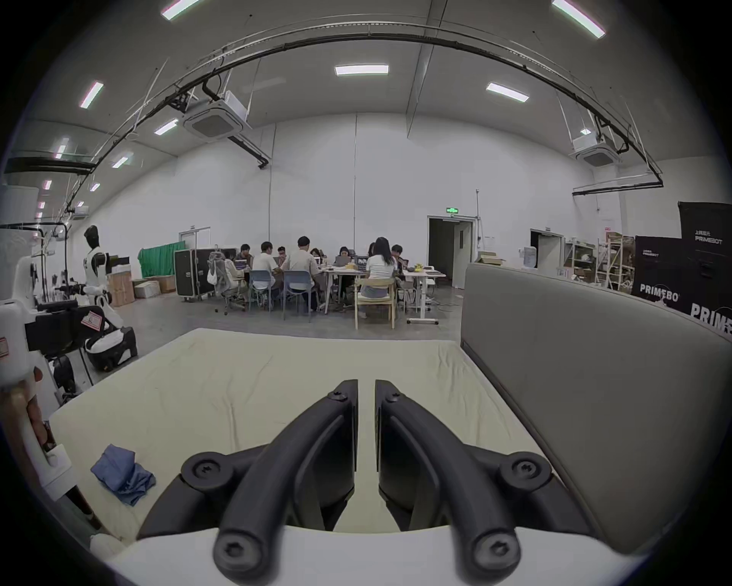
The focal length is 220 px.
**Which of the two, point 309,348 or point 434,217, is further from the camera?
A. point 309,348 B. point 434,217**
B

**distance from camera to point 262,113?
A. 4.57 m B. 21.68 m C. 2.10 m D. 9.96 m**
A

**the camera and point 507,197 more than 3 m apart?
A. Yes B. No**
A

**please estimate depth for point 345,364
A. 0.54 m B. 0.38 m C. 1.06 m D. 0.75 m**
C

